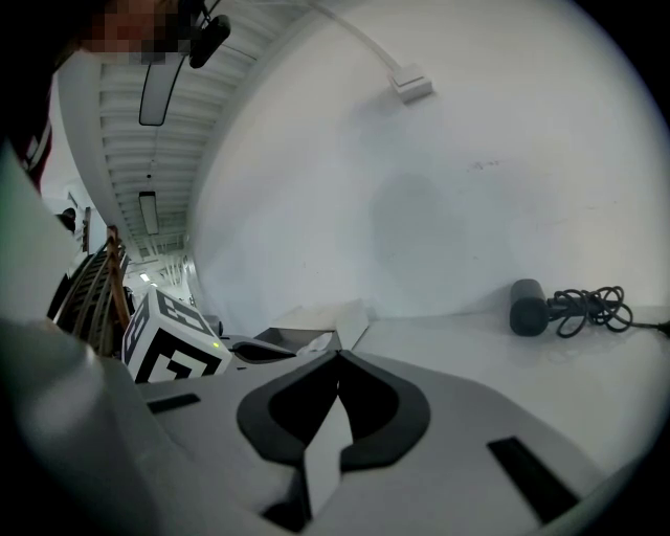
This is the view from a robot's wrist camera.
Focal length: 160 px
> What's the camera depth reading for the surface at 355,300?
18.6 in
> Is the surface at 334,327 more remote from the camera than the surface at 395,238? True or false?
False
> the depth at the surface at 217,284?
51.9 in
